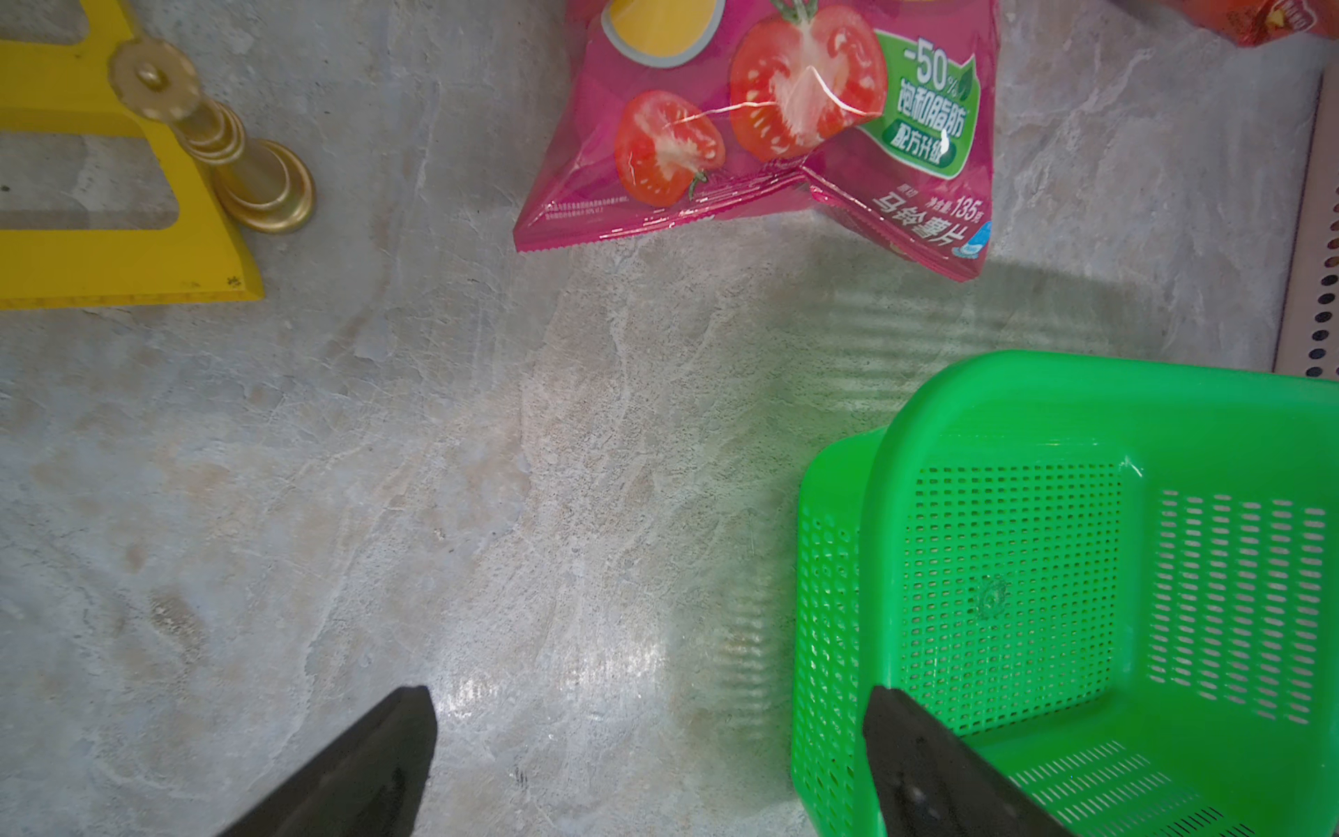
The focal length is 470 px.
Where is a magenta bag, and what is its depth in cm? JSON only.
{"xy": [741, 109], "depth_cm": 15.0}
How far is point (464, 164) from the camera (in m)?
0.199
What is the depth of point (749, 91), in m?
0.148
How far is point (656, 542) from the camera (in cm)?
23.3
